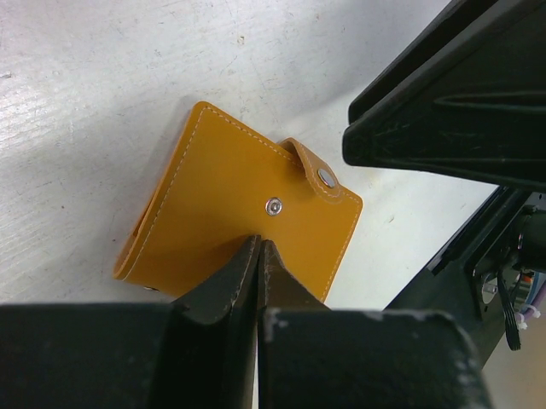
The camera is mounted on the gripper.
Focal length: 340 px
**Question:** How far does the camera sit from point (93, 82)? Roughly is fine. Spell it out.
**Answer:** Twelve centimetres

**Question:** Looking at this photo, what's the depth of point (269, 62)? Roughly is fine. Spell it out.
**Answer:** Sixteen centimetres

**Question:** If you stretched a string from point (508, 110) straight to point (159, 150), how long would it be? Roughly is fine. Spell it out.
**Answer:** Twelve centimetres

